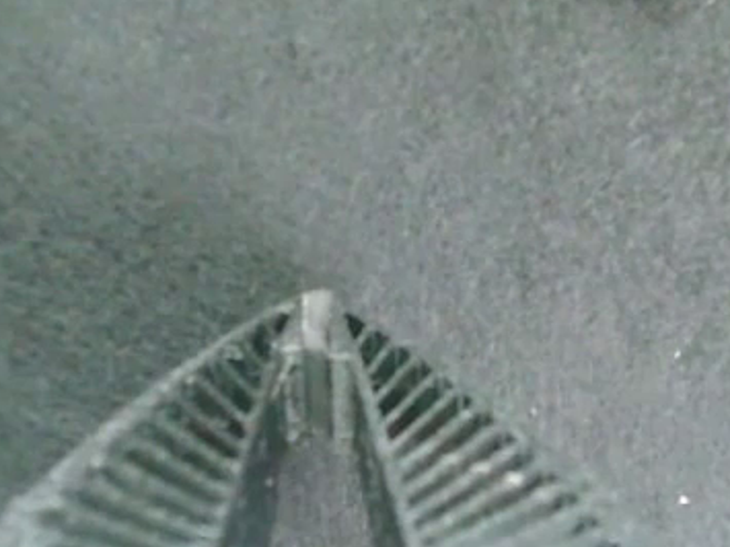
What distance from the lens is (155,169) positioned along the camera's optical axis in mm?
138

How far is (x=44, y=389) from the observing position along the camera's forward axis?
14.1cm

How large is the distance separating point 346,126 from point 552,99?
1.23 inches

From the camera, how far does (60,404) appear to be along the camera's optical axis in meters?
0.141

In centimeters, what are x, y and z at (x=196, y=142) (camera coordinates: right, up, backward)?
(-2.5, 1.9, -13.8)

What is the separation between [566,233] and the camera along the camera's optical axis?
0.140 meters

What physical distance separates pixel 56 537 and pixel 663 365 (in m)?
0.090

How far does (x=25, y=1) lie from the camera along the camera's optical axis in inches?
5.38

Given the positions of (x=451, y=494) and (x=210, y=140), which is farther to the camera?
(x=210, y=140)

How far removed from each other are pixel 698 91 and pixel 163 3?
3.20 inches

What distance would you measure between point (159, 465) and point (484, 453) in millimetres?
35

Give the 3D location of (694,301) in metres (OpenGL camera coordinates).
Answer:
(0.050, -0.004, -0.142)

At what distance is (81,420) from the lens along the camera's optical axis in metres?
0.142

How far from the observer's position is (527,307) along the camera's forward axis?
0.463 ft

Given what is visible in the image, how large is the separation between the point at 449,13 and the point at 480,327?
0.155 feet

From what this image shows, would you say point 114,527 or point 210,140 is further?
point 210,140

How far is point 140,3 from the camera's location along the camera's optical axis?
0.137 metres

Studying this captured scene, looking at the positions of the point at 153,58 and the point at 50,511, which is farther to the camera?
the point at 153,58

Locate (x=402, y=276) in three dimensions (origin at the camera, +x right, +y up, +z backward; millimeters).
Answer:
(6, 0, -139)

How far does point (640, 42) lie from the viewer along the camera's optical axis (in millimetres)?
137
